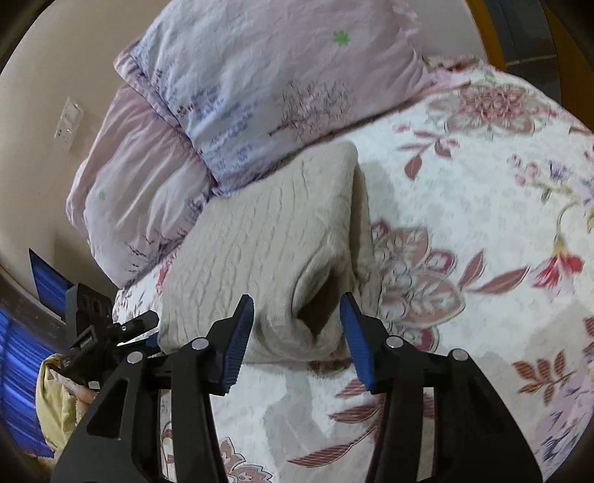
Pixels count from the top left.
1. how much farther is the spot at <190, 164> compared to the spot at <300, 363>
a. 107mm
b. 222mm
b
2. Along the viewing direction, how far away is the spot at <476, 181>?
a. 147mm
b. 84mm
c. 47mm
a
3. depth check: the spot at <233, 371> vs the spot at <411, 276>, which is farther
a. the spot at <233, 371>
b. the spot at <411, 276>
b
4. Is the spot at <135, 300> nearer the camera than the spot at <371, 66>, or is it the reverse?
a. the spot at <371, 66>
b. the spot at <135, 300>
a
